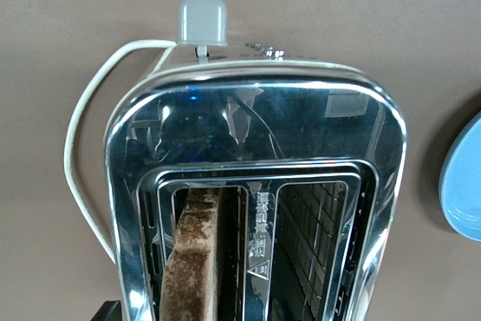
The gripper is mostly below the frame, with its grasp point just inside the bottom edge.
left shift needed to align gripper with the blue plate at pixel <468, 171>? (Y/N)
N.
Calculate the end-effector-frame translation, excluding approach, that aligns the gripper with the toaster at pixel <298, 138>. Measure in metres.
Right by 0.05 metres and up by 0.08 metres.
distance camera the toaster at pixel <298, 138>
Measure in metres.
0.15 metres.
Find the gripper-frame vertical offset from the pointing axis to the blue plate at pixel <468, 171>. Measure in metres.
Up by 0.06 metres.
